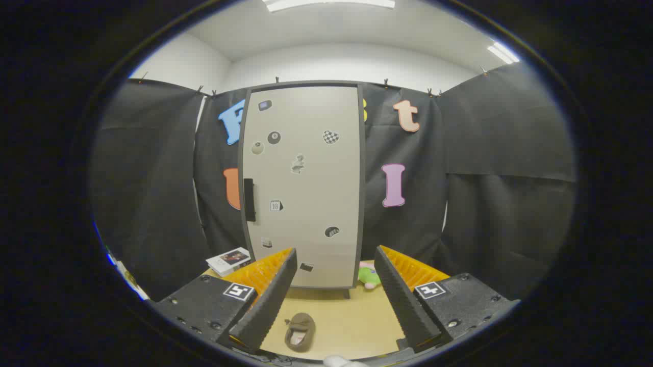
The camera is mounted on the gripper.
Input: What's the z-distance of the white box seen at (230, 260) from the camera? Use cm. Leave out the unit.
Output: 62.8
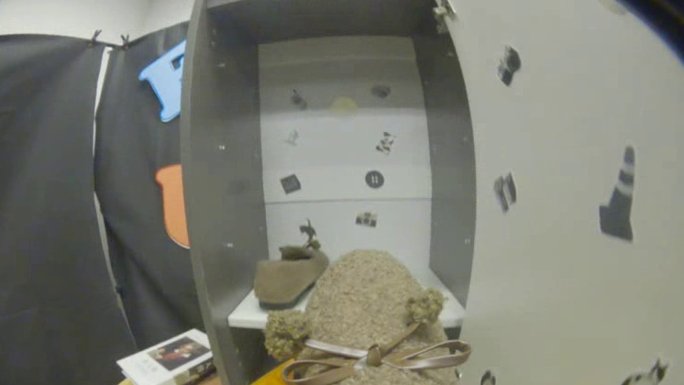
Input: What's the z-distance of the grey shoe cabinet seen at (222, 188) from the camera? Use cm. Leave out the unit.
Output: 44.0
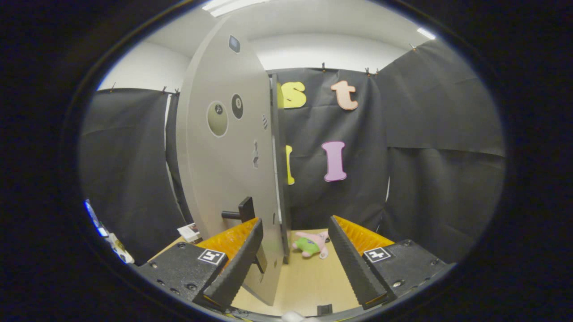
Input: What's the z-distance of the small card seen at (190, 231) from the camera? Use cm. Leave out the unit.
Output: 63.2
